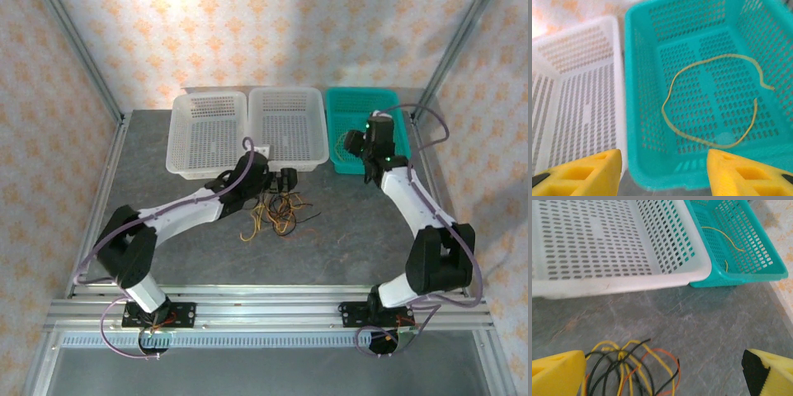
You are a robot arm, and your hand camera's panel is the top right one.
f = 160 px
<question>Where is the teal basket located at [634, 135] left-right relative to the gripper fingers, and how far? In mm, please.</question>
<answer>38 mm to the left</answer>
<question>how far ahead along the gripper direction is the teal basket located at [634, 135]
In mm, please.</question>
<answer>91 mm</answer>
